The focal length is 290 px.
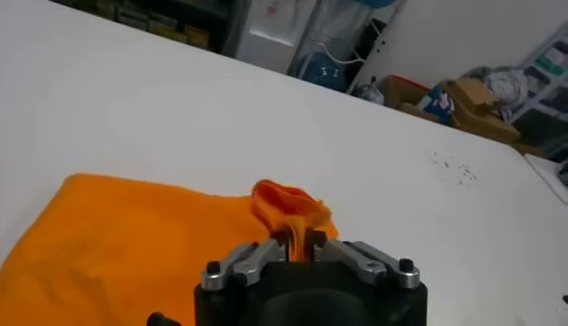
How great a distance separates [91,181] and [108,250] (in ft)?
0.24

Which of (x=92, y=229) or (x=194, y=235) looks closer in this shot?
(x=92, y=229)

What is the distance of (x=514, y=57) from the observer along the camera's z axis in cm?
213.3

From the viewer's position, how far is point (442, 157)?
59.9cm

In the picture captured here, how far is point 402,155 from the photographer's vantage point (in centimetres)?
54.2

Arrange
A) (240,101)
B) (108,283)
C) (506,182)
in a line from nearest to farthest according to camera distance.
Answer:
(108,283) < (240,101) < (506,182)

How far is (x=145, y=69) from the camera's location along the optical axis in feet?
1.41

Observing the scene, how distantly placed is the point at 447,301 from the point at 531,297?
169 mm

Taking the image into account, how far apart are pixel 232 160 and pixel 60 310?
0.22m

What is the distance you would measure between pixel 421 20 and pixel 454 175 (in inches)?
67.82

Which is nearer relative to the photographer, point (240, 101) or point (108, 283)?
point (108, 283)

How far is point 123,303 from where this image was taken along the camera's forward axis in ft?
0.73

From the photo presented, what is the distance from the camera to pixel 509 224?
52.4 cm

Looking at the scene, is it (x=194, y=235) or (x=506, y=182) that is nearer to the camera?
(x=194, y=235)

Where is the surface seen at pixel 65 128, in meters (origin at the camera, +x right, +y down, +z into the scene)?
(-0.243, -0.041, 0.316)

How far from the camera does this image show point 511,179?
652 millimetres

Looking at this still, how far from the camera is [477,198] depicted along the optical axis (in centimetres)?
54.2

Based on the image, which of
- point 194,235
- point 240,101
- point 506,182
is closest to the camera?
point 194,235

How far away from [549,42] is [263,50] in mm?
2072

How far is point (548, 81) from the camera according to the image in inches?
83.09

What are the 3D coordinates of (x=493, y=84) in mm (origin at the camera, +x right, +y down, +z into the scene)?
(1506, -589, 2096)

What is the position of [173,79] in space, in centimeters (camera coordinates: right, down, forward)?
(-17.2, -13.1, 44.1)

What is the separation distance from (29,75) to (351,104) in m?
0.51
